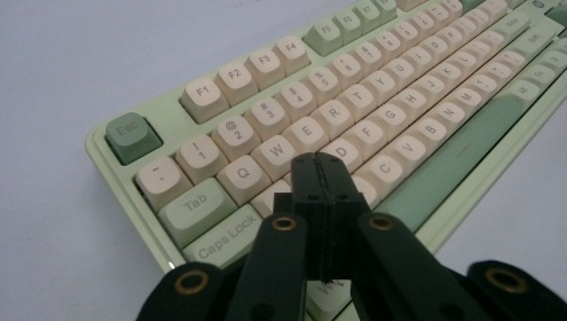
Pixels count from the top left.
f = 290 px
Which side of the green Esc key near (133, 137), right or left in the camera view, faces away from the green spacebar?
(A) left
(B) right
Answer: A
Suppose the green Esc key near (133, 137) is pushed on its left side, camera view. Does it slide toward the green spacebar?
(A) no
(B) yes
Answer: B
